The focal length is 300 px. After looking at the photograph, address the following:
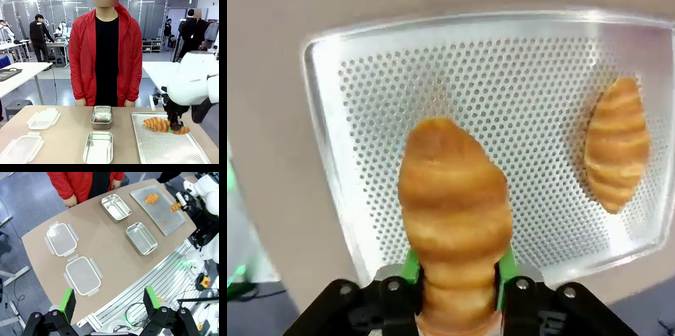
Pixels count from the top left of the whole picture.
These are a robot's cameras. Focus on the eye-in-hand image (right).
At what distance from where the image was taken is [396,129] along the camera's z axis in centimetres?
26.9

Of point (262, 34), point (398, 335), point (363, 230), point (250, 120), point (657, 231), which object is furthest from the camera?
point (657, 231)

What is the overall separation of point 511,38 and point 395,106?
12.0 centimetres

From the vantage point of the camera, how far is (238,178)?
0.27 m

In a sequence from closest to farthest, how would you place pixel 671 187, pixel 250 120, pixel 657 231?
pixel 250 120, pixel 671 187, pixel 657 231

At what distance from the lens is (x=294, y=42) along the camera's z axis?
0.757 feet

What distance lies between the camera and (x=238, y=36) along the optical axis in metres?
0.22

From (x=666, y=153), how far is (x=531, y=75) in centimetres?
21.2

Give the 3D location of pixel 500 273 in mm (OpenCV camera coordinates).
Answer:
(18, 39, 106)

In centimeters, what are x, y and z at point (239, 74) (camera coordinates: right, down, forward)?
(-20.7, -9.0, 23.2)

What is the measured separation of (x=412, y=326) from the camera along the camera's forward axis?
81mm

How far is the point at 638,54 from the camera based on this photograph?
26.2cm

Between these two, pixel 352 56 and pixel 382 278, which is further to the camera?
pixel 352 56

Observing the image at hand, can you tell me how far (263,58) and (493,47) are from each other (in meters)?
0.21

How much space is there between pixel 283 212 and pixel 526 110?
271 millimetres

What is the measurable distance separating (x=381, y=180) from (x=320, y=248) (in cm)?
11.4

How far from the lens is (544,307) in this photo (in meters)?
0.09

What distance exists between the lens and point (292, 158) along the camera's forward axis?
0.880 ft

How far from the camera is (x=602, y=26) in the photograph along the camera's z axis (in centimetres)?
24.9

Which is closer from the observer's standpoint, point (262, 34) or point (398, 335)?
point (398, 335)

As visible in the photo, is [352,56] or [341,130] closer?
[352,56]

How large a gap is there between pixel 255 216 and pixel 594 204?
387mm

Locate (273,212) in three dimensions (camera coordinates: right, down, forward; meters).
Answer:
(-0.193, 0.049, 0.286)
